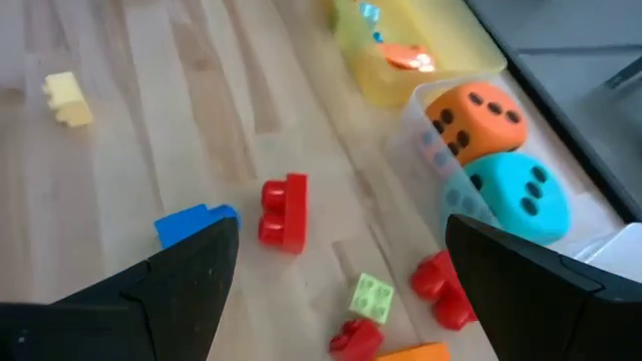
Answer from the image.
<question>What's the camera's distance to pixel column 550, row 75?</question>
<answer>2.170 m or so.</answer>
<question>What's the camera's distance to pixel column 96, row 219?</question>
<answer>0.254 m or so.</answer>
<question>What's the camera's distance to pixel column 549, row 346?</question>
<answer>0.067 m or so.</answer>
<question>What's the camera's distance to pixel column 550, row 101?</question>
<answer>0.490 m or so.</answer>
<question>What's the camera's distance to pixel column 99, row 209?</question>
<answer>0.258 m or so.</answer>
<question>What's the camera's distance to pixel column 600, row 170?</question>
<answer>0.444 m or so.</answer>
